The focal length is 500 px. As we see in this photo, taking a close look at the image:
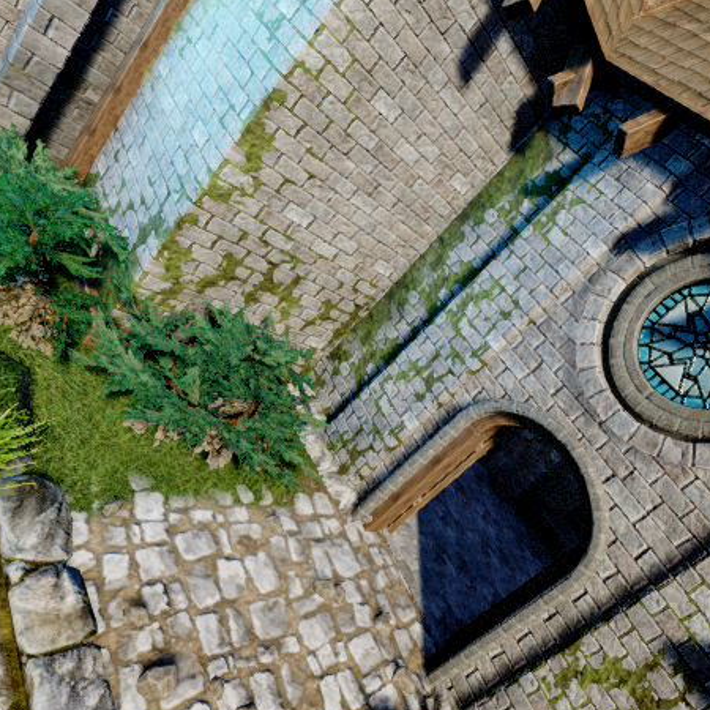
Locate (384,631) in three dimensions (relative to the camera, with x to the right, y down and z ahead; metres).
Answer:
(0.35, 3.07, 5.45)

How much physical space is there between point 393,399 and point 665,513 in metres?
3.39

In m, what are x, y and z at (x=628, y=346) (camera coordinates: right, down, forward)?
(2.90, -0.09, 5.02)

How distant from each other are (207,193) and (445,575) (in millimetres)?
5794

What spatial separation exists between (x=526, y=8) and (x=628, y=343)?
3.32 meters

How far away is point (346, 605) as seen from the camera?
549cm

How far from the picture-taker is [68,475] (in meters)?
5.04

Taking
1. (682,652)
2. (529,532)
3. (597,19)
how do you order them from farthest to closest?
(529,532), (597,19), (682,652)

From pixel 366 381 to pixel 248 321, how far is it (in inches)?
72.4

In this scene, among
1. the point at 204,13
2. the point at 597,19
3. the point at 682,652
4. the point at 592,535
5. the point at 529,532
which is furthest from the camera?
the point at 529,532

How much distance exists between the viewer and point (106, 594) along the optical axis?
437 cm

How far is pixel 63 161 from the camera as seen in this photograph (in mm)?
7553

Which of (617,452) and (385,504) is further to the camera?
(385,504)

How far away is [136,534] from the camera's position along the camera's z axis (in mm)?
4868

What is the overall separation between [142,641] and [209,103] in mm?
5169

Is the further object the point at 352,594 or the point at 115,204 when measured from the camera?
the point at 115,204

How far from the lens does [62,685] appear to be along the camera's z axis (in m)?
3.75

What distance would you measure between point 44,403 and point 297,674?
3590 millimetres

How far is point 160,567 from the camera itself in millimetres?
4751

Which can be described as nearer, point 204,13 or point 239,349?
point 239,349

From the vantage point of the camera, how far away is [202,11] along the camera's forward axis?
20.8 ft

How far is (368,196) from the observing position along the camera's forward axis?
6.18 metres

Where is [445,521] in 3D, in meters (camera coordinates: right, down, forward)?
(1.55, 2.79, 8.18)
